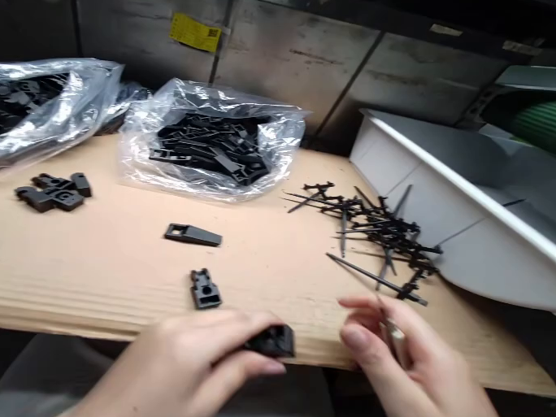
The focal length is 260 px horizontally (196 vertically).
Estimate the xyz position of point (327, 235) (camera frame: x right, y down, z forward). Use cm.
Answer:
(5.4, 4.1, 32.9)

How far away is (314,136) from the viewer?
609mm

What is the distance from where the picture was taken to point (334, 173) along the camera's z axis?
0.469m

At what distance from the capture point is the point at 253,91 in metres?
0.585

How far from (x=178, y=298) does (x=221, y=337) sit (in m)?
0.078

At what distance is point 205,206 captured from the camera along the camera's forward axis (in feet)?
0.985

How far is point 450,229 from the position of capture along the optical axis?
325 millimetres

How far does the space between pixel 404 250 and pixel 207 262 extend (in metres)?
0.234

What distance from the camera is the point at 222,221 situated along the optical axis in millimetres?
289

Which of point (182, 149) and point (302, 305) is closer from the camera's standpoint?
point (302, 305)

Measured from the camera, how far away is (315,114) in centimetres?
56.9

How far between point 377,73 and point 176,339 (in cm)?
60.6

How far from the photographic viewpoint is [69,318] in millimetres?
168

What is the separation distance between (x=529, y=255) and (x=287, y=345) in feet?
0.719

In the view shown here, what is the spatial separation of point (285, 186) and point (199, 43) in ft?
1.213

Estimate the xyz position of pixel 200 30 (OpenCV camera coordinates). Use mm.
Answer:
(-125, -393, 371)

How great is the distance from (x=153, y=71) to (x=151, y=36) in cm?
9.1

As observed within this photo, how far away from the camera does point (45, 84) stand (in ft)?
0.891

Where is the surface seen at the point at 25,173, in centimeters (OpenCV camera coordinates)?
(-27.0, -4.8, 22.9)
